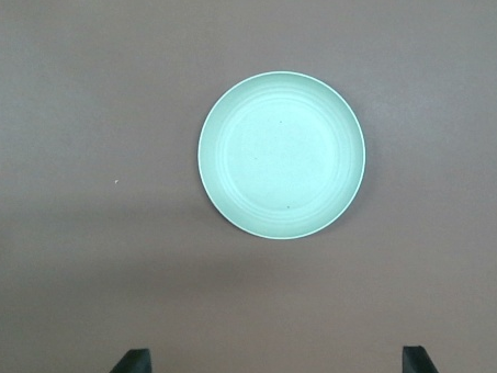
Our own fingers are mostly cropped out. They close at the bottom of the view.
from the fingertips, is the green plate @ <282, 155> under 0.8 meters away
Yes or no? yes
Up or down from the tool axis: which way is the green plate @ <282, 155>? up
